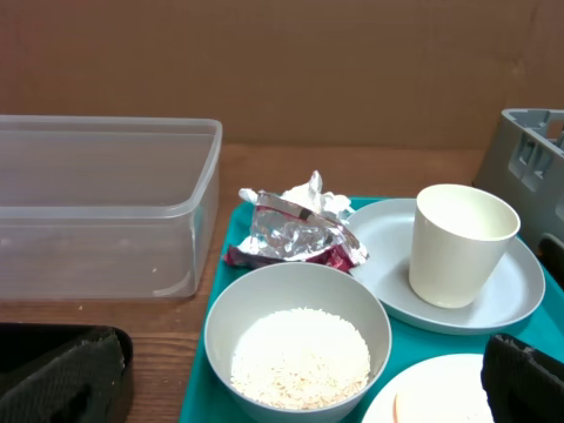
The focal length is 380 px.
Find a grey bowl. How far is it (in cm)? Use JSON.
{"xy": [290, 286], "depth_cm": 30.3}
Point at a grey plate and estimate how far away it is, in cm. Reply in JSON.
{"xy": [511, 294], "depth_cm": 33.9}
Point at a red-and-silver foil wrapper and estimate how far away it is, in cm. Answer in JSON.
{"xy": [295, 235], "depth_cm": 34.3}
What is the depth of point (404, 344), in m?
0.29
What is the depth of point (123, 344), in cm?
24.6
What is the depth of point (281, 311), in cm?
30.2
